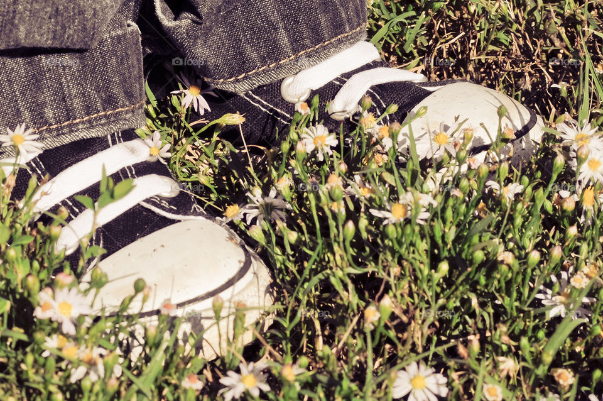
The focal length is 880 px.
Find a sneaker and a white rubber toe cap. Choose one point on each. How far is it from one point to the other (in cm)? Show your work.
Sneaker: at (384, 92), depth ≈ 36.7 cm
White rubber toe cap: at (477, 116), depth ≈ 35.4 cm
Offset across the image ≈ 3.8 cm
Depth offset = 36.7 - 35.4 = 1.3 cm
Distance = sqrt(offset across the image^2 + depth offset^2) = sqrt(3.8^2 + 1.3^2) = 4.0 cm
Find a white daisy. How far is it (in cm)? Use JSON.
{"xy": [399, 213], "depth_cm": 29.7}
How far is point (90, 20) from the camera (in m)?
0.313
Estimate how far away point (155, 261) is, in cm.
31.1
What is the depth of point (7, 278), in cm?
28.3
